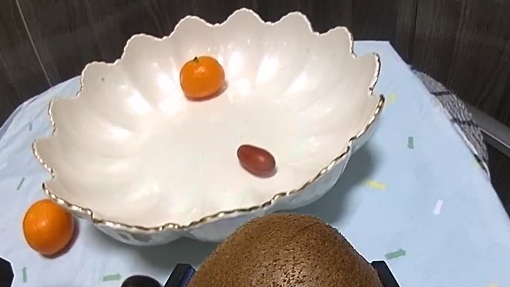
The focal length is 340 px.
The real-world width of the small orange mandarin at pixel [201, 77] is close to 4.7 cm.
Of the small red oblong fruit at pixel [256, 159] and the small orange mandarin at pixel [201, 77], the one sitting further away is the small orange mandarin.
